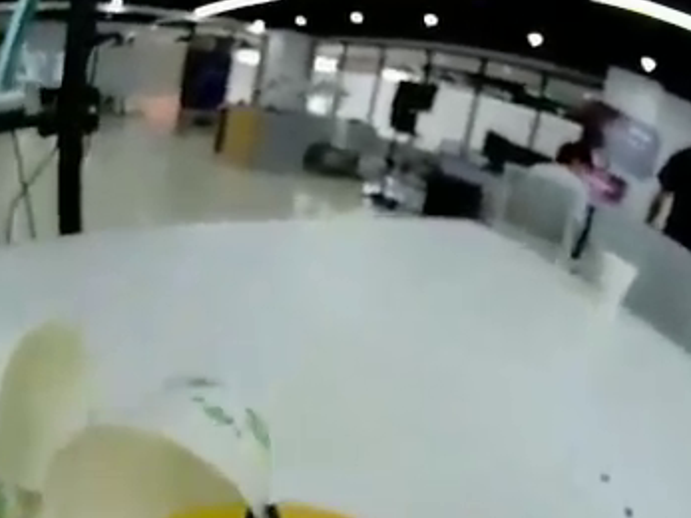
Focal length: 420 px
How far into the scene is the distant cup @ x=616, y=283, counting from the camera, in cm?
62.0 centimetres

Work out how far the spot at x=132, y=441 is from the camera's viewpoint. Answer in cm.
9.9 centimetres

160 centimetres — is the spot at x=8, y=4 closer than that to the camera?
no

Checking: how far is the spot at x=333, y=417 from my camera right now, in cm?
24.0 centimetres

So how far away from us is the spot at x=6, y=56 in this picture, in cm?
25.3 centimetres

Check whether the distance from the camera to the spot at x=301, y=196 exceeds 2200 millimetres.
yes

